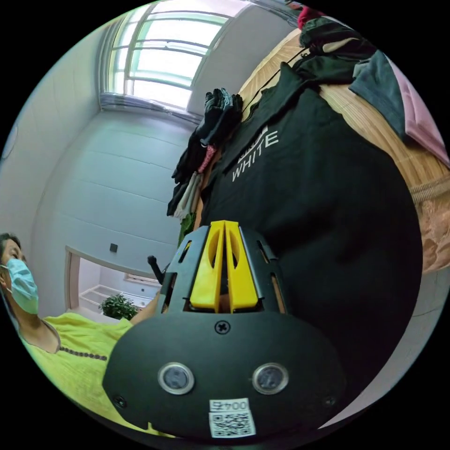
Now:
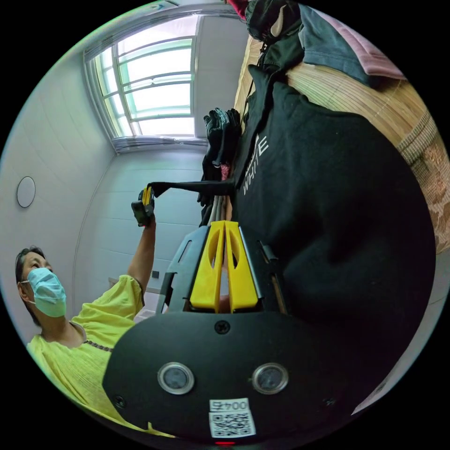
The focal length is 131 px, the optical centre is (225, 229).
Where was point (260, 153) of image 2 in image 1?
[266, 145]
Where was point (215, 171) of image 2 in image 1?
[200, 150]
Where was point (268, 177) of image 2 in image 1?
[273, 171]
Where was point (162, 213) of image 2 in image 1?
[135, 184]
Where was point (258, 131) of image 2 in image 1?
[268, 124]
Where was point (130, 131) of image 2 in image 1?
[122, 89]
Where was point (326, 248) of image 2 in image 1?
[334, 252]
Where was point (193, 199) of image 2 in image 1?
[168, 174]
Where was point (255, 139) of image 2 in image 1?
[262, 130]
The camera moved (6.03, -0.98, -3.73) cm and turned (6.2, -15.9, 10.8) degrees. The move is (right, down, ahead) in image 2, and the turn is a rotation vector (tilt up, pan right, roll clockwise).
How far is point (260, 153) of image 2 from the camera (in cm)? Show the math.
Match in image 1: (266, 145)
Lens distortion: too large to triangulate
Estimated depth ≈ 35.1 cm
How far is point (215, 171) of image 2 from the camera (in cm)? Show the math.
Match in image 1: (200, 150)
Lens distortion: too large to triangulate
Estimated depth ≈ 120.6 cm
